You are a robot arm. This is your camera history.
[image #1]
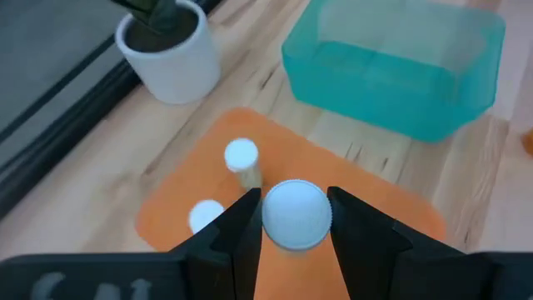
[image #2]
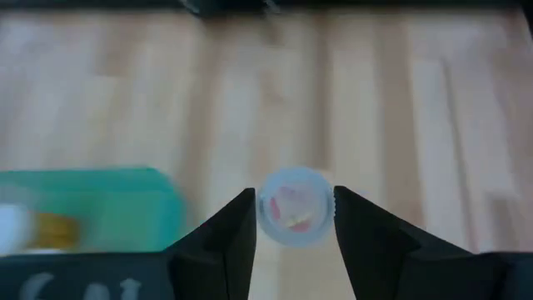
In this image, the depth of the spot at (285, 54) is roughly 33.0 cm.
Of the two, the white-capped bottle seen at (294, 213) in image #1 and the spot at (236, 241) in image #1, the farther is the white-capped bottle seen at (294, 213) in image #1.
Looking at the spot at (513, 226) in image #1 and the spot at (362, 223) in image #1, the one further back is the spot at (513, 226) in image #1.
